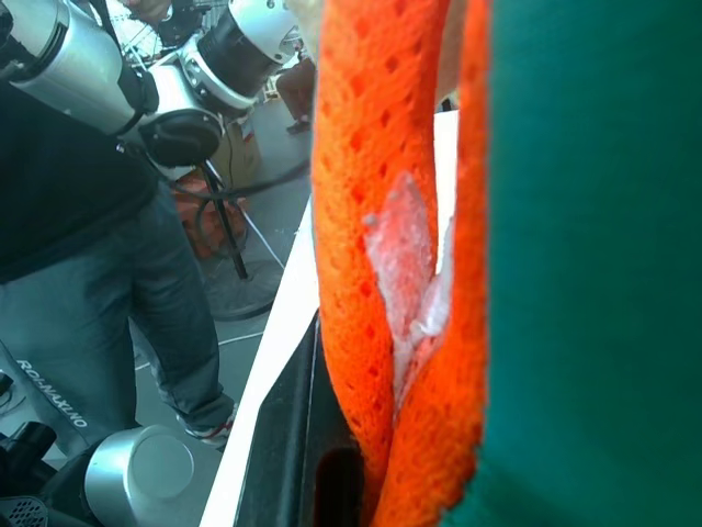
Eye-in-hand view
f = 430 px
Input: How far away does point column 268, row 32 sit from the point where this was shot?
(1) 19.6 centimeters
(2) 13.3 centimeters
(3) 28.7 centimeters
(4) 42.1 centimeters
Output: (3)
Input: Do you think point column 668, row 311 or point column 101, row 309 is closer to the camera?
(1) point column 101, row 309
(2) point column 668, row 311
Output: (2)
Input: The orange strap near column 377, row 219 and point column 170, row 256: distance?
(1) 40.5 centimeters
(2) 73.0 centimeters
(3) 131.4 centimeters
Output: (2)
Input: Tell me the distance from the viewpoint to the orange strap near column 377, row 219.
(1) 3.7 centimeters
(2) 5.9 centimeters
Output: (2)
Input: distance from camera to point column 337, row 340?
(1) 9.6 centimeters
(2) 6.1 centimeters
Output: (2)
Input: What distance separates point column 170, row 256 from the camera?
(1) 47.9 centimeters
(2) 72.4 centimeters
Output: (2)
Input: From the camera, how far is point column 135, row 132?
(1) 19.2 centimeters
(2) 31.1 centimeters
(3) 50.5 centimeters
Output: (2)
